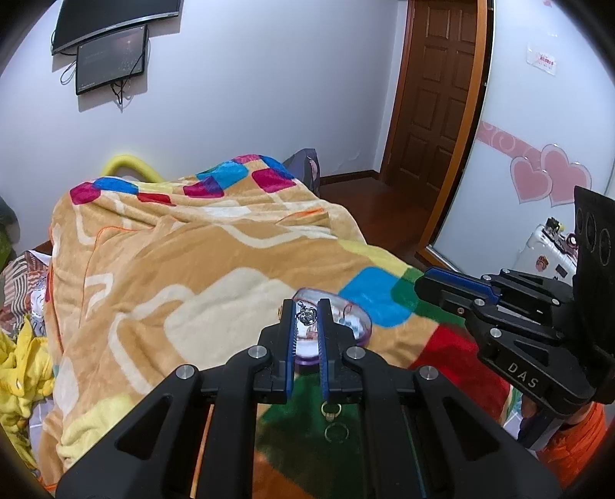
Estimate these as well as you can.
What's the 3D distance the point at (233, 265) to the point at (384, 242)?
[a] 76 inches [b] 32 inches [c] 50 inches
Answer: c
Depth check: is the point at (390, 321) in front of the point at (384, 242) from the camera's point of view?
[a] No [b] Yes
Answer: b
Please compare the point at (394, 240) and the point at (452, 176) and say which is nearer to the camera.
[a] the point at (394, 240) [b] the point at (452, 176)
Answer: b
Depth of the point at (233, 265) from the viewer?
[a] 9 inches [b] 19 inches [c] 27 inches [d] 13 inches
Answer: d
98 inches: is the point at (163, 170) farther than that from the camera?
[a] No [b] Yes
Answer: a
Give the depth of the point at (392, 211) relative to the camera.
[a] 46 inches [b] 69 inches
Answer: b
